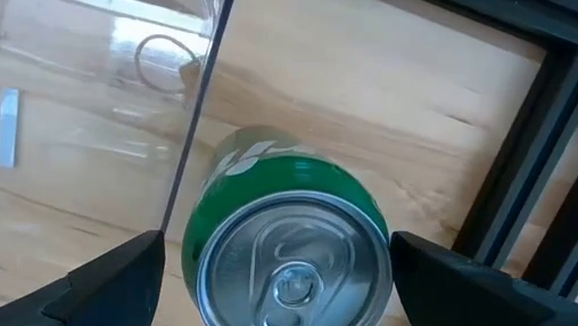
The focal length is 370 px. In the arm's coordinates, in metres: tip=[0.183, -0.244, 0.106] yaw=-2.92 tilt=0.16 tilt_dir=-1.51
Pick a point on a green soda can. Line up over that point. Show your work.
Green soda can: at (288, 261)
Spot straight below the gripper: (278, 248)
Gap right in the image ~ 0.002 m
Gap up in the image ~ -0.001 m
Image right, in the arm's axes = (cos(yaw), sin(yaw)) = (cos(-2.92), sin(-2.92)) = (-0.976, -0.220)
Image up, in the arm's axes = (-sin(yaw), cos(yaw)) = (0.220, -0.976)
Move = gap right * image right + gap up * image up = 0.002 * (-0.976, -0.220) + (-0.001) * (0.220, -0.976) = (-0.002, 0.001) m
Goal = tip + move = (0.183, -0.244) + (-0.002, 0.001) = (0.181, -0.243) m
Distance to move = sqrt((-0.002)**2 + 0.001**2) = 0.002 m
Lined up before the move (within 0.02 m)? 0.002 < 0.02, so yes
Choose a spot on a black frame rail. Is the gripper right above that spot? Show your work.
Black frame rail: at (521, 172)
Spot straight below the gripper: (278, 248)
Gap right in the image ~ 0.150 m
Gap up in the image ~ 0.006 m
Image right, in the arm's axes = (cos(yaw), sin(yaw)) = (cos(-2.92), sin(-2.92)) = (-0.976, -0.220)
Image up, in the arm's axes = (-sin(yaw), cos(yaw)) = (0.220, -0.976)
Move = gap right * image right + gap up * image up = 0.150 * (-0.976, -0.220) + 0.006 * (0.220, -0.976) = (-0.145, -0.039) m
Goal = tip + move = (0.183, -0.244) + (-0.145, -0.039) = (0.038, -0.283) m
Distance to move = sqrt((-0.145)**2 + (-0.039)**2) = 0.150 m
Lined up (within 0.02 m)? 0.150 >= 0.02, so no
